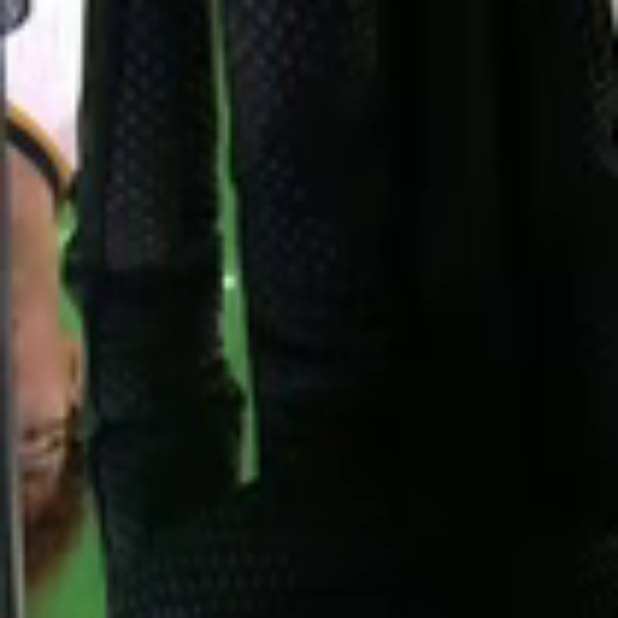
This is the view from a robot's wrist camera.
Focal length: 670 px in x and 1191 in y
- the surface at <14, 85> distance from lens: 77.1 centimetres
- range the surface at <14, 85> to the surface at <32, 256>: 11.8 centimetres
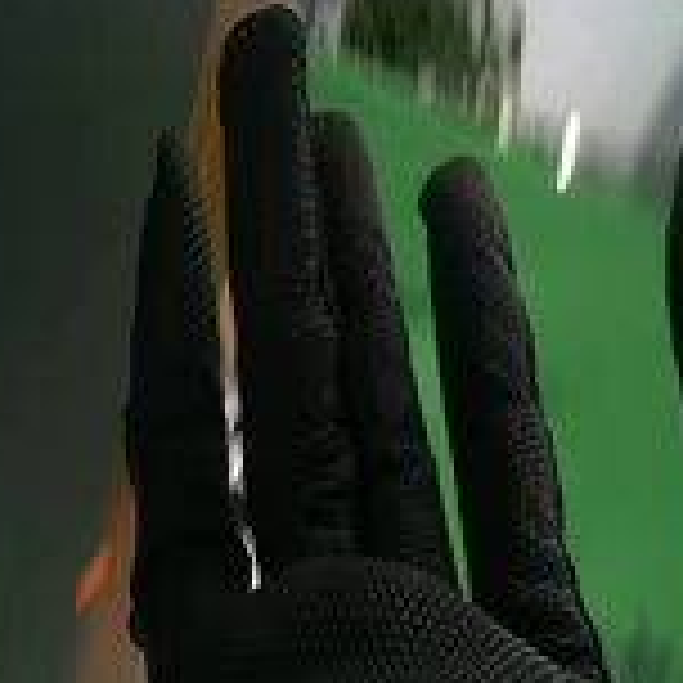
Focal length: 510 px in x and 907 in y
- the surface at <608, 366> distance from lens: 117.3 centimetres
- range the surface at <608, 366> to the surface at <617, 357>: 2.6 centimetres
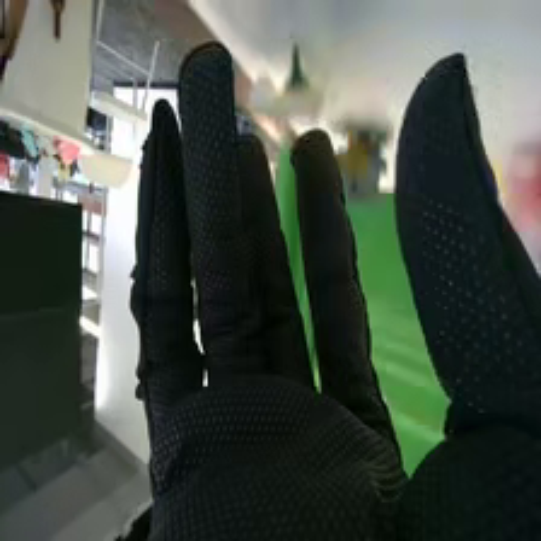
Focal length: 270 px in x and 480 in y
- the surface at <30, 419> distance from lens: 66.3 centimetres
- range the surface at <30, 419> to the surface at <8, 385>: 7.1 centimetres
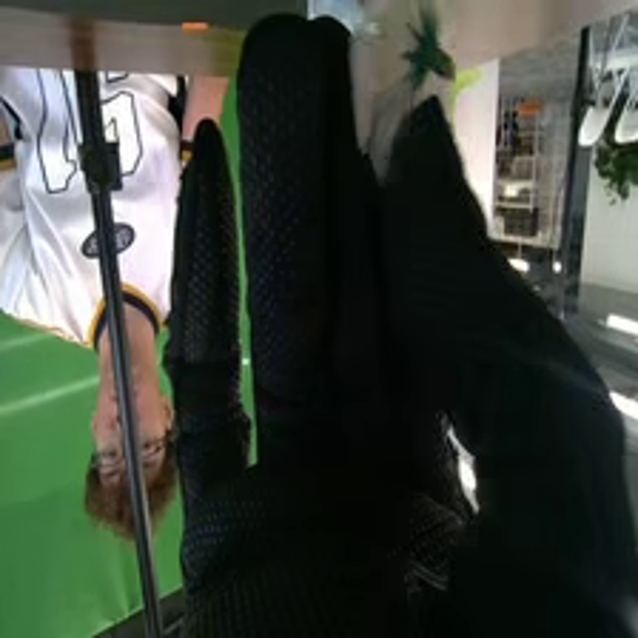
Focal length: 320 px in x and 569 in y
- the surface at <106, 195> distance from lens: 36.1 centimetres
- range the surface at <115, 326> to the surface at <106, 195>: 8.6 centimetres
